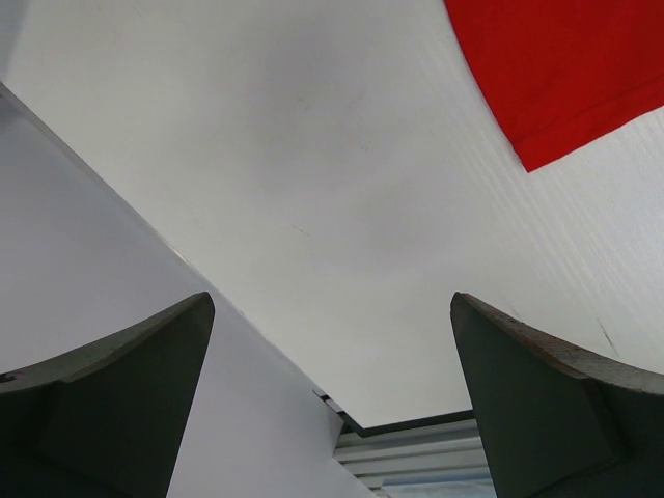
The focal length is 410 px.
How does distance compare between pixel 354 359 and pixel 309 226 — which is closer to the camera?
pixel 309 226

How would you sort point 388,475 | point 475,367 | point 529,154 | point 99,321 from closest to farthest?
1. point 475,367
2. point 529,154
3. point 99,321
4. point 388,475

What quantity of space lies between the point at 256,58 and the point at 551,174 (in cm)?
17.3

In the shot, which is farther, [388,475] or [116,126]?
[388,475]

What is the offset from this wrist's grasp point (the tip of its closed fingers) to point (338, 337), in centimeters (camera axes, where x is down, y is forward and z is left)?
(5.4, 20.2, -0.6)

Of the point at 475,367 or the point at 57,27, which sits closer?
the point at 475,367

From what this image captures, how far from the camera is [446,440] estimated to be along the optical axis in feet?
1.293

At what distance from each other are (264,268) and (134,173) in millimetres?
122

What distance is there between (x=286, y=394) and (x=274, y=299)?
0.176 metres

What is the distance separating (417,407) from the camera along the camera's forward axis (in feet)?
1.236

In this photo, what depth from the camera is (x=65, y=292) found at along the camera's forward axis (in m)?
0.341

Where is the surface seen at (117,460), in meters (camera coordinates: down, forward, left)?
(0.044, 0.087, 0.047)

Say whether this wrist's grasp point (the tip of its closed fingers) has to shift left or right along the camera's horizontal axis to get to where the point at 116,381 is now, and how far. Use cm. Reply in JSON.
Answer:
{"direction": "left", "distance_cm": 4.5}

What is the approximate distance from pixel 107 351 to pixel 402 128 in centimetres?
18.5

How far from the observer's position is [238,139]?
0.262 metres

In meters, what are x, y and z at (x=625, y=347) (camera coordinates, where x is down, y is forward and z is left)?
(0.061, 0.267, -0.193)

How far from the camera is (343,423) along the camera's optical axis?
51.1cm

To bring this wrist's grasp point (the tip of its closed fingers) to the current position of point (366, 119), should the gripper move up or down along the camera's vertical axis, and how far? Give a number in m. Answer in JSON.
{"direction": "up", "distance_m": 0.093}

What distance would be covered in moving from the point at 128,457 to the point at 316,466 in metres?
0.428

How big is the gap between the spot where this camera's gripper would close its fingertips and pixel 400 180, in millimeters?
121

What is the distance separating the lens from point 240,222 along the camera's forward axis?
1.003 feet

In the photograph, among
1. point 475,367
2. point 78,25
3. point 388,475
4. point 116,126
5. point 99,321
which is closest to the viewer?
point 475,367

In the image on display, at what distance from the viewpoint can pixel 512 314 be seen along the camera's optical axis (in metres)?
0.280

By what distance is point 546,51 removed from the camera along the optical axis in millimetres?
183

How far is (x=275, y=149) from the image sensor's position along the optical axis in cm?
25.8

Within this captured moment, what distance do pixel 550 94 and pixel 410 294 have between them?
0.155 m

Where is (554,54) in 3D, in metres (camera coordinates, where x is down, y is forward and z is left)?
(-0.091, 0.182, -0.100)
